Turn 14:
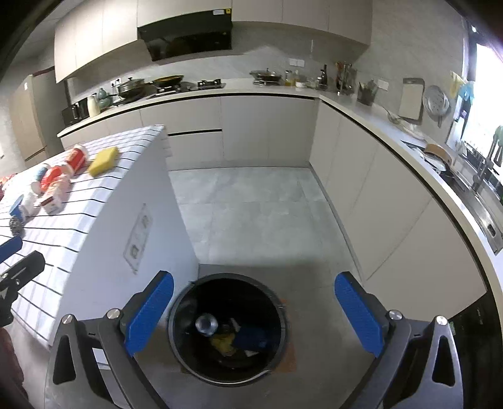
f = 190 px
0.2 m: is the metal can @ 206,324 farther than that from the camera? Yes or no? Yes.
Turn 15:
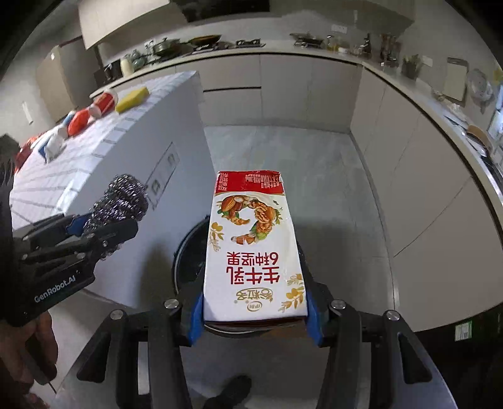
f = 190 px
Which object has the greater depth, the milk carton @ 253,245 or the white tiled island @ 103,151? The white tiled island.
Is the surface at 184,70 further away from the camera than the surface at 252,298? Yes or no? Yes.
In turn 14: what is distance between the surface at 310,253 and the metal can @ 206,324 0.94 m.
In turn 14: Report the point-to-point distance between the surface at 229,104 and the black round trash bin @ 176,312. 1.55 m.
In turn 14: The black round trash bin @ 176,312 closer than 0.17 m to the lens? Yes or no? No.
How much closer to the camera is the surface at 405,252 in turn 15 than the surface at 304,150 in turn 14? 1.02 m.
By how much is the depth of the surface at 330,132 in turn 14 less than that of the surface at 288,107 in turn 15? 0.23 m.
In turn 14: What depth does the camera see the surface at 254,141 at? 1.68 m.
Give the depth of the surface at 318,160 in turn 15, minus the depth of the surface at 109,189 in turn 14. 1.11 m.
